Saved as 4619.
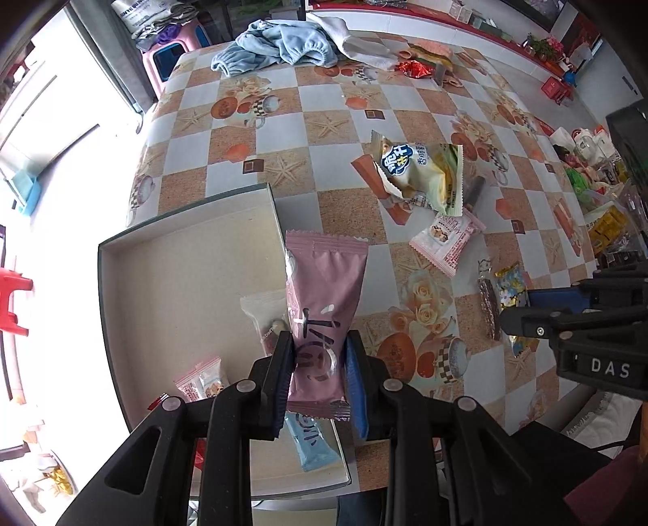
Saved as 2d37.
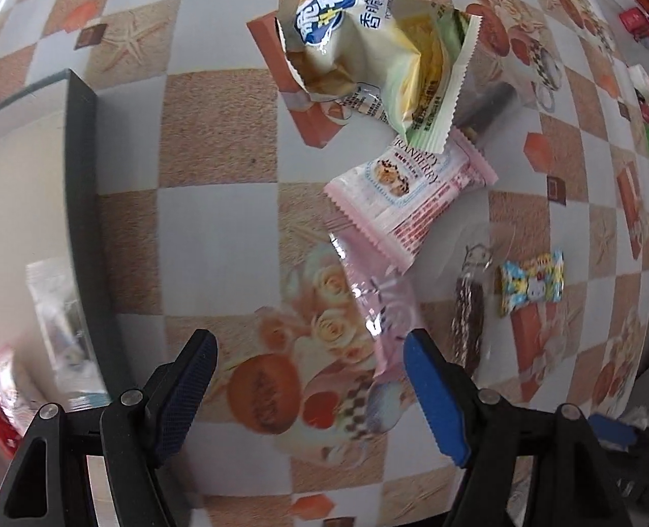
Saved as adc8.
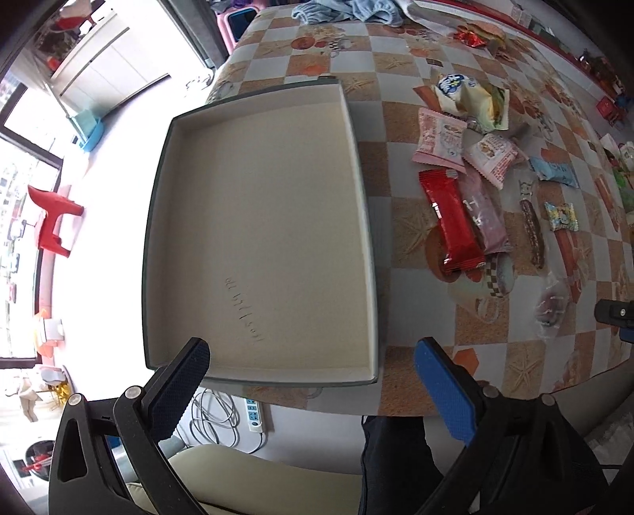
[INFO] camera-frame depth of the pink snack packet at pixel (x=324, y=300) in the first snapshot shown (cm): 11
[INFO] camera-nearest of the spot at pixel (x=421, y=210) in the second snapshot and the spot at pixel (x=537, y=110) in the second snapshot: spot at pixel (x=421, y=210) in the second snapshot
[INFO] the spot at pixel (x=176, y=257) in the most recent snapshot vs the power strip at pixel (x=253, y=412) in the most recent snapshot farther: power strip at pixel (x=253, y=412) in the most recent snapshot
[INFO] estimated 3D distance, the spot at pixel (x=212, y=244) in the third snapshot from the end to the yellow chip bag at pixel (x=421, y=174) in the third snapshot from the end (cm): 22
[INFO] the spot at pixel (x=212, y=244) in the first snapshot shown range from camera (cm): 23
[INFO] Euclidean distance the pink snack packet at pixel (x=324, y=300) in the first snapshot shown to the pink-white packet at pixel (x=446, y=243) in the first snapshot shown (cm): 17
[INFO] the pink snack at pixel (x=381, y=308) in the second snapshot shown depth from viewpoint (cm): 16
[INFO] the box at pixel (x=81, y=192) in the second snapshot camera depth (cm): 12
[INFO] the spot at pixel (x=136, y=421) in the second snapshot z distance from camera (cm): 6
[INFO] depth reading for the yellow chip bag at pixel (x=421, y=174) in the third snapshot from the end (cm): 22
